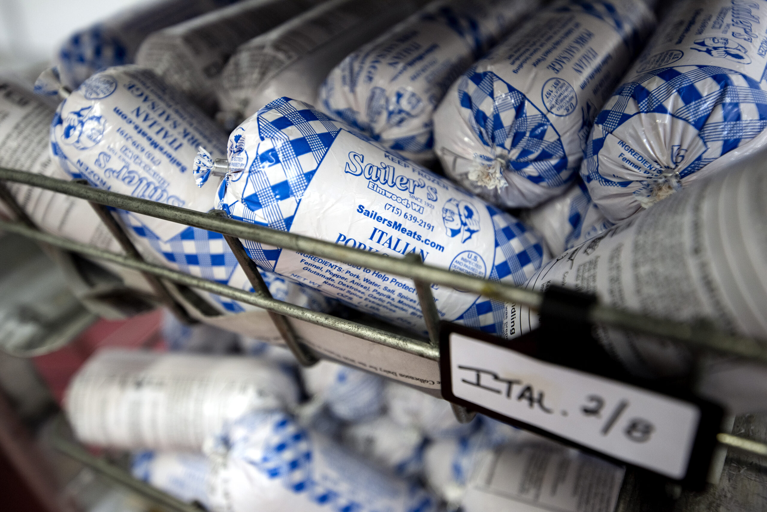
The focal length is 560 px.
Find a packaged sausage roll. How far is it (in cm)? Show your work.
Position in the image: (366, 217)
Endpoints: (231, 153), (522, 282)
Span in the image = sqrt((522 - 231)**2 + (282 - 153)**2) = 318 px
Physical span ~ 14.6 cm
Depth = focal length * physical span / span in the image = 560 * 14.6 / 318 = 25.7 cm
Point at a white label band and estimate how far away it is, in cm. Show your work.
Position in the image: (576, 406)
Endpoints: (449, 355), (691, 445)
Span in the image = sqrt((691 - 449)**2 + (445 - 355)**2) = 258 px
Physical span ~ 8.9 cm
Depth = focal length * physical span / span in the image = 560 * 8.9 / 258 = 19.3 cm
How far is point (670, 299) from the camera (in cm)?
18.9
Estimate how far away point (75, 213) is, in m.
0.325
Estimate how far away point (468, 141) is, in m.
0.304
